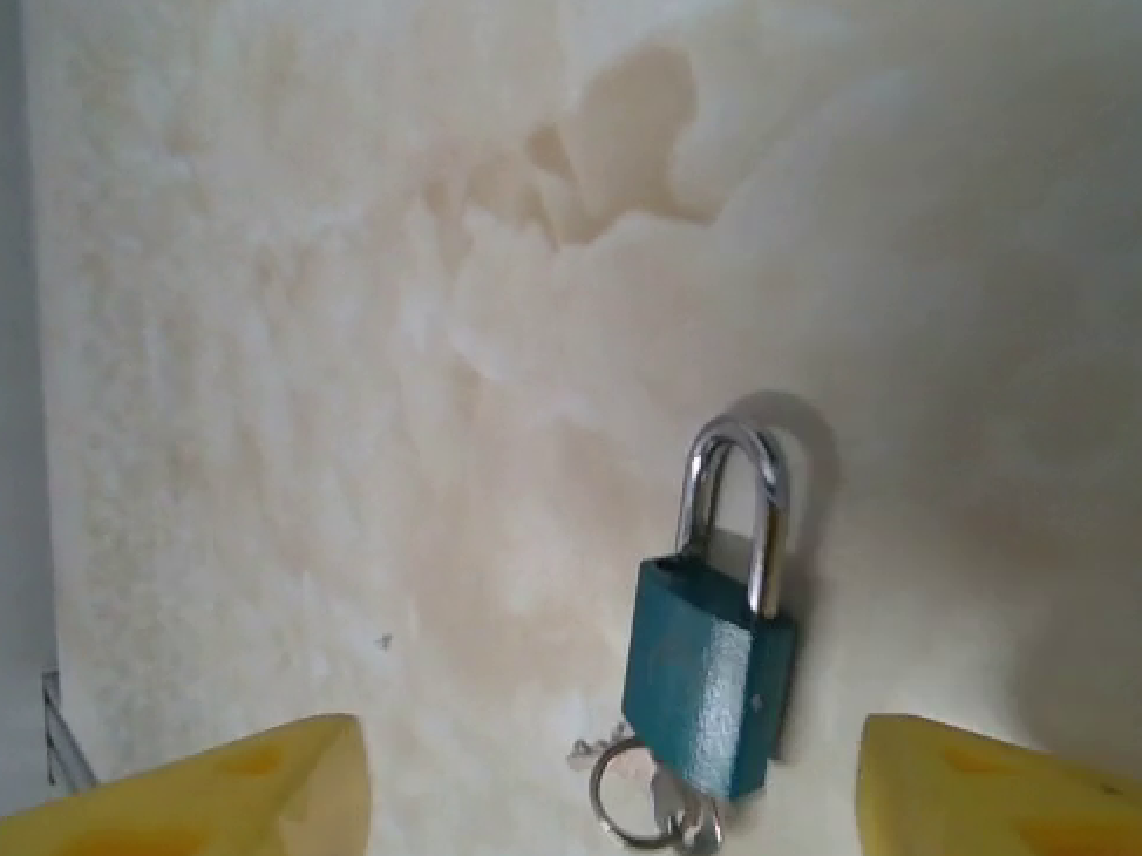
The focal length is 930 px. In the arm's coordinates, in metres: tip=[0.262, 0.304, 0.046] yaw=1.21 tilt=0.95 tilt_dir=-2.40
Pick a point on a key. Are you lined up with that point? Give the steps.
Key: pixel (678, 814)
Spot straight below the gripper: (833, 680)
Gap right in the image ≈ -0.027 m
Gap up in the image ≈ -0.028 m
Image right, in the arm's axes = (cos(yaw), sin(yaw)) = (cos(1.21), sin(1.21)) = (0.353, 0.936)
Image up, in the arm's axes = (-sin(yaw), cos(yaw)) = (-0.936, 0.353)
Move = gap right · image right + gap up · image up = -0.027 · (0.353, 0.936) + (-0.028) · (-0.936, 0.353) = (0.017, -0.035) m
Goal = tip + move = (0.262, 0.304) + (0.017, -0.035) = (0.279, 0.269) m
Length of the move = √(0.017² + (-0.035)²) = 0.039 m
Lined up (within 0.02 m)? 0.039 ≥ 0.02, so no
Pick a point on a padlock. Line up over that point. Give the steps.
Padlock: pixel (714, 657)
Spot straight below the gripper: (833, 680)
Gap right in the image ≈ -0.011 m
Gap up in the image ≈ 0.002 m
Image right, in the arm's axes = (cos(yaw), sin(yaw)) = (cos(1.21), sin(1.21)) = (0.353, 0.936)
Image up, in the arm's axes = (-sin(yaw), cos(yaw)) = (-0.936, 0.353)
Move = gap right · image right + gap up · image up = -0.011 · (0.353, 0.936) + 0.002 · (-0.936, 0.353) = (-0.006, -0.010) m
Goal = tip + move = (0.262, 0.304) + (-0.006, -0.010) = (0.256, 0.294) m
Length of the move = √((-0.006)² + (-0.010)²) = 0.012 m
Lined up already (within 0.02 m)? 0.012 < 0.02, so yes
